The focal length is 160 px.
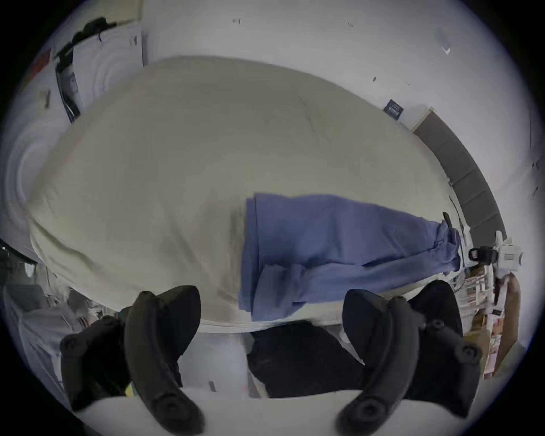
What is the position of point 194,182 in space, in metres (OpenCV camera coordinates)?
(-0.116, -0.054, 0.215)

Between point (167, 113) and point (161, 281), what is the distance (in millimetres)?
351

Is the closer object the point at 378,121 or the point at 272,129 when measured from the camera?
the point at 272,129

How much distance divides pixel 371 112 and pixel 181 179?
0.956m

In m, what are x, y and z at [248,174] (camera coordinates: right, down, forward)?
(-0.038, -0.069, 0.243)

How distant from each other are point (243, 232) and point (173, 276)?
0.351ft

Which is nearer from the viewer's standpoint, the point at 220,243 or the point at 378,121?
the point at 220,243

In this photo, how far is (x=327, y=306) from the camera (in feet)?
0.728

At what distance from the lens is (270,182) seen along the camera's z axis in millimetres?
248

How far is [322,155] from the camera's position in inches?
12.22

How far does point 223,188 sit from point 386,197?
1.171 feet

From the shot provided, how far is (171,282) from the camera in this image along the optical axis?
0.160m

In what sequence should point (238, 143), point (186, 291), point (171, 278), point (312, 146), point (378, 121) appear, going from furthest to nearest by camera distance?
point (378, 121) → point (312, 146) → point (238, 143) → point (171, 278) → point (186, 291)

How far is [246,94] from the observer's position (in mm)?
358

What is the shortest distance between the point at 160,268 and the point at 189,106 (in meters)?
0.351

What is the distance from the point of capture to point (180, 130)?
0.249 m

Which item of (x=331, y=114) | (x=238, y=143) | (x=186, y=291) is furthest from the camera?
(x=331, y=114)

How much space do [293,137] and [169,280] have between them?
335mm

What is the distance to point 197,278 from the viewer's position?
172 millimetres

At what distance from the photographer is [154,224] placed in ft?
0.581

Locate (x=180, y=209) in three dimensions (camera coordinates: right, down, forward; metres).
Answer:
(-0.124, -0.012, 0.195)
